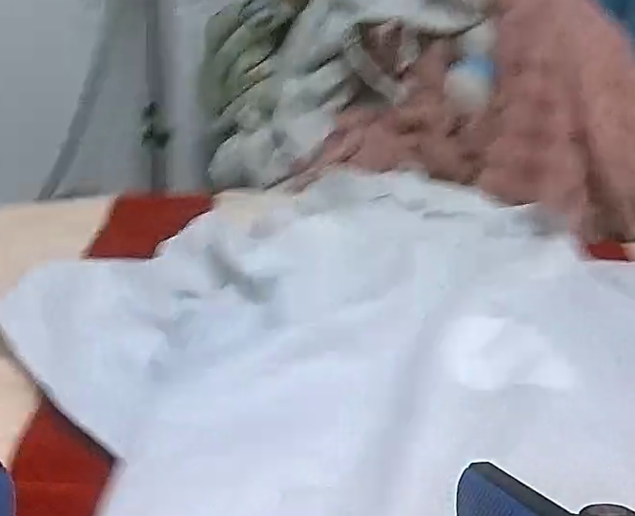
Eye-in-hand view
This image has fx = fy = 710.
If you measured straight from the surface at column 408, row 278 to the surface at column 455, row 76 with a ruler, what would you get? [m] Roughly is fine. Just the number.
0.80
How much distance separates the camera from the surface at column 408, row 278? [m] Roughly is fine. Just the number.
0.49
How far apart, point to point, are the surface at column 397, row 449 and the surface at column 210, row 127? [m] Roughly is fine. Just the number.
1.24
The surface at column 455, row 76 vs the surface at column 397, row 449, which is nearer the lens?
surface at column 397, row 449
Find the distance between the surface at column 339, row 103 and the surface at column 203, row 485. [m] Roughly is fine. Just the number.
0.99
